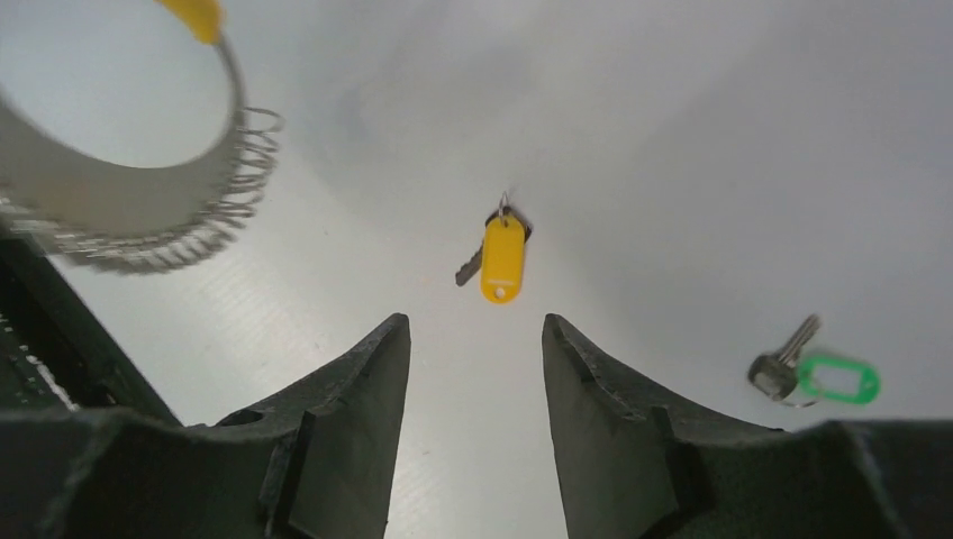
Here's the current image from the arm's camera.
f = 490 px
Am I, at my fingertips, closer than 0.4 meters to the key located at (772, 373)? (Y/N)
Y
